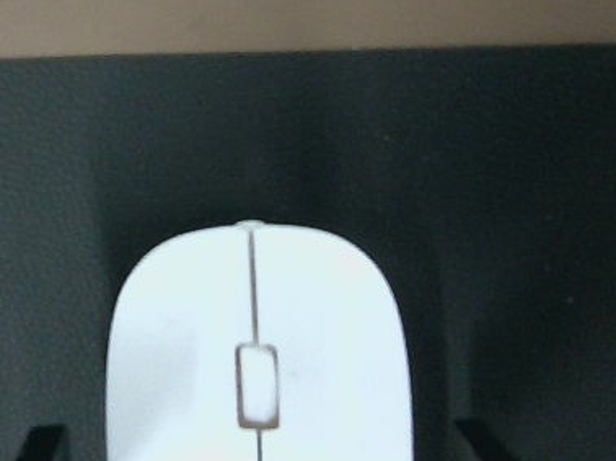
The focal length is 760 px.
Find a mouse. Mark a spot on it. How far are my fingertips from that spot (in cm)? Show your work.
Where the fingertips would meet: pixel (254, 452), depth: about 16.0 cm
Mouse: pixel (258, 403), depth: about 14.0 cm
Forward = object depth - fingertip depth = 14.0 - 16.0 = -2.0 cm
Right of the fingertips: about -0.1 cm
Down from the fingertips: about -1.6 cm
Distance = sqrt(forward^2 + right^2 + down^2) = sqrt((-2.0)^2 + (-0.1)^2 + (-1.6)^2) = 2.6 cm
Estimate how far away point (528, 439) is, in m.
0.162
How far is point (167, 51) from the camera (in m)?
0.149
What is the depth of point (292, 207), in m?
0.154
